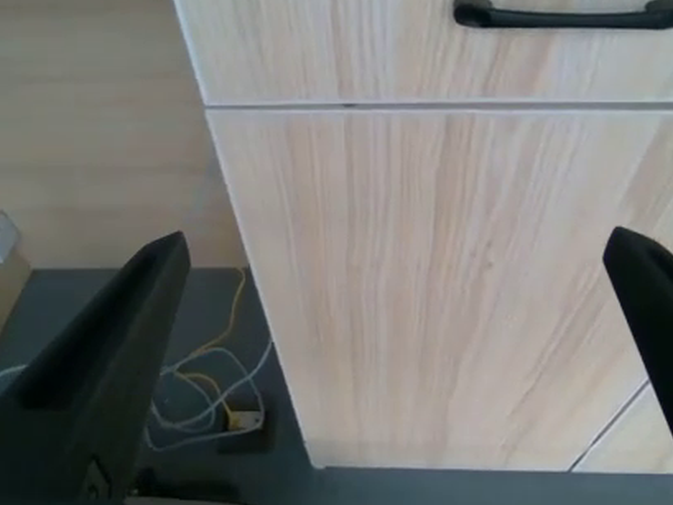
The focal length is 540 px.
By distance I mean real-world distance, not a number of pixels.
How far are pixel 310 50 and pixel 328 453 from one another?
77.3 cm

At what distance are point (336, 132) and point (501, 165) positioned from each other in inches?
5.21

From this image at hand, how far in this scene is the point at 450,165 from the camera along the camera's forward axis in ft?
1.374

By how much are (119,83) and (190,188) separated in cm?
26.3

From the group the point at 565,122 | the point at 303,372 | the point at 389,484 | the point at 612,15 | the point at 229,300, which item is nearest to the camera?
the point at 612,15

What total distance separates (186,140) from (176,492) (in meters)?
0.660

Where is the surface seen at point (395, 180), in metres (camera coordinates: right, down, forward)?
(0.048, -0.058, 0.433)

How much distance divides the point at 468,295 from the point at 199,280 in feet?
2.610

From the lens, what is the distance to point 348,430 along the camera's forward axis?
87.2 centimetres

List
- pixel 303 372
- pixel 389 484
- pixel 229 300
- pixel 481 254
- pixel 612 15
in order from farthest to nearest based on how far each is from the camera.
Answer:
1. pixel 229 300
2. pixel 389 484
3. pixel 303 372
4. pixel 481 254
5. pixel 612 15

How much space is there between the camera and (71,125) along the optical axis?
1024 millimetres

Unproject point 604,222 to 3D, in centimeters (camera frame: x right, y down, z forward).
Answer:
(24.3, -2.7, 47.8)

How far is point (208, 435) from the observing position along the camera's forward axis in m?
1.045

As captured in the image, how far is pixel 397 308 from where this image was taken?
0.598 m

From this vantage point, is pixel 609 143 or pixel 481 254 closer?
pixel 609 143

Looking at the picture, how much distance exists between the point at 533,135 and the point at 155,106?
2.519ft

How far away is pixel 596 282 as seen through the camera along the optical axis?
1.770ft

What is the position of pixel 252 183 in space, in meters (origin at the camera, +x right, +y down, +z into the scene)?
(-0.066, -0.055, 0.436)

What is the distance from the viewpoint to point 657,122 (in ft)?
1.268

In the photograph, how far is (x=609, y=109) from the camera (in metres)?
0.377

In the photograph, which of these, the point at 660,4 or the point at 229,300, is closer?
the point at 660,4

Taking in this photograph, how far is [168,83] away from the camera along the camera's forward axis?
0.941 m

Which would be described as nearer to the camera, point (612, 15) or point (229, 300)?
point (612, 15)
